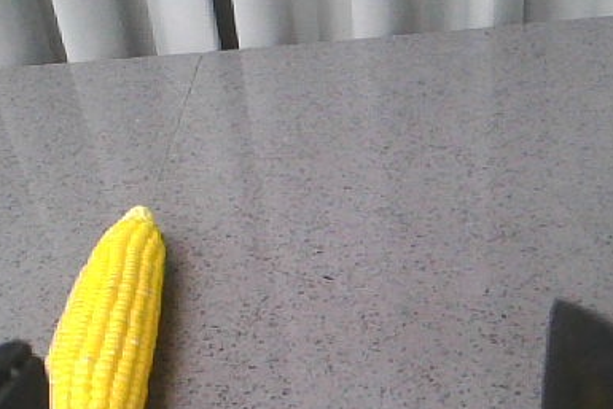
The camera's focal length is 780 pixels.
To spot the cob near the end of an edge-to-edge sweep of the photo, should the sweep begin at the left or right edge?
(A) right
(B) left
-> (A) right
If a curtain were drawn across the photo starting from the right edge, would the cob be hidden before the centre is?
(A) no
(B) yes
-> (A) no
